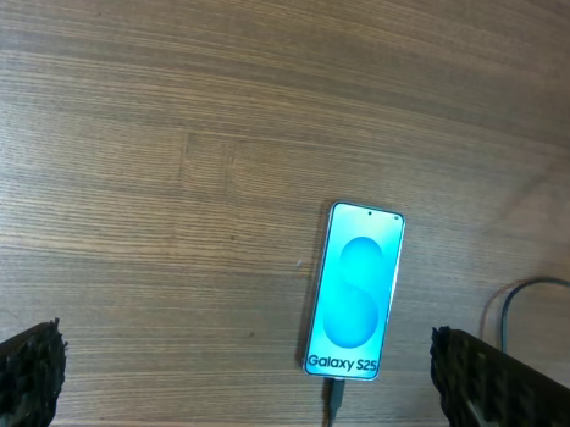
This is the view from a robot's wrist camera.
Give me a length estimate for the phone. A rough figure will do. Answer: Roughly 145mm.
